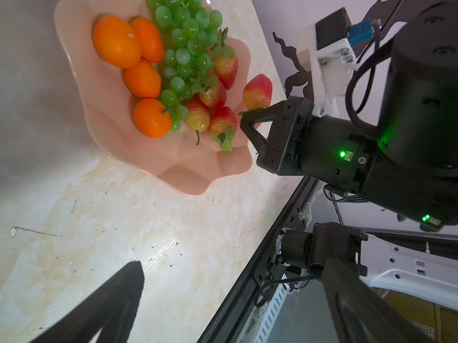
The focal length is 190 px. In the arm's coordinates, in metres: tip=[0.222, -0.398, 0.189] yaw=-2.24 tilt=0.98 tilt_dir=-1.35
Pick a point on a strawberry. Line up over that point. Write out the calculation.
Strawberry: pixel (223, 120)
Going straight down, the gripper lands at: (126, 239)
Error right in the picture ≈ 0.094 m
Error up in the picture ≈ 0.147 m
Picture right, in the arm's axes = (cos(yaw), sin(yaw)) = (cos(-2.24), sin(-2.24)) = (-0.620, -0.784)
Picture up, in the arm's axes = (-sin(yaw), cos(yaw)) = (0.784, -0.620)
Move = error right * picture right + error up * picture up = 0.094 * (-0.620, -0.784) + 0.147 * (0.784, -0.620) = (0.057, -0.165) m
New position = tip + move = (0.222, -0.398) + (0.057, -0.165) = (0.279, -0.563) m
Distance to move = sqrt(0.057^2 + (-0.165)^2) = 0.175 m
Lined up before moving (within 0.02 m)? 0.175 >= 0.02, so no
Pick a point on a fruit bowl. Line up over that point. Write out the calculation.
Fruit bowl: pixel (187, 166)
Going straight down, the gripper lands at: (126, 239)
Error right in the picture ≈ 0.053 m
Error up in the picture ≈ 0.083 m
Picture right, in the arm's axes = (cos(yaw), sin(yaw)) = (cos(-2.24), sin(-2.24)) = (-0.620, -0.784)
Picture up, in the arm's axes = (-sin(yaw), cos(yaw)) = (0.784, -0.620)
Move = error right * picture right + error up * picture up = 0.053 * (-0.620, -0.784) + 0.083 * (0.784, -0.620) = (0.032, -0.093) m
New position = tip + move = (0.222, -0.398) + (0.032, -0.093) = (0.254, -0.491) m
Distance to move = sqrt(0.032^2 + (-0.093)^2) = 0.098 m
Lined up before moving (within 0.02 m)? 0.098 >= 0.02, so no
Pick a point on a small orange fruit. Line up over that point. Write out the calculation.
Small orange fruit: pixel (115, 36)
Going straight down, the gripper lands at: (126, 239)
Error right in the picture ≈ -0.048 m
Error up in the picture ≈ 0.177 m
Picture right, in the arm's axes = (cos(yaw), sin(yaw)) = (cos(-2.24), sin(-2.24)) = (-0.620, -0.784)
Picture up, in the arm's axes = (-sin(yaw), cos(yaw)) = (0.784, -0.620)
Move = error right * picture right + error up * picture up = -0.048 * (-0.620, -0.784) + 0.177 * (0.784, -0.620) = (0.169, -0.072) m
New position = tip + move = (0.222, -0.398) + (0.169, -0.072) = (0.391, -0.470) m
Distance to move = sqrt(0.169^2 + (-0.072)^2) = 0.184 m
Lined up before moving (within 0.02 m)? 0.184 >= 0.02, so no
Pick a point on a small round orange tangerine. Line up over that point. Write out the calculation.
Small round orange tangerine: pixel (141, 77)
Going straight down, the gripper lands at: (126, 239)
Error right in the picture ≈ -0.015 m (as if seen from straight overhead; perspective puts the point's pixel right of the landing spot)
Error up in the picture ≈ 0.165 m
Picture right, in the arm's axes = (cos(yaw), sin(yaw)) = (cos(-2.24), sin(-2.24)) = (-0.620, -0.784)
Picture up, in the arm's axes = (-sin(yaw), cos(yaw)) = (0.784, -0.620)
Move = error right * picture right + error up * picture up = -0.015 * (-0.620, -0.784) + 0.165 * (0.784, -0.620) = (0.139, -0.091) m
New position = tip + move = (0.222, -0.398) + (0.139, -0.091) = (0.361, -0.489) m
Distance to move = sqrt(0.139^2 + (-0.091)^2) = 0.166 m
Lined up before moving (within 0.02 m)? 0.166 >= 0.02, so no
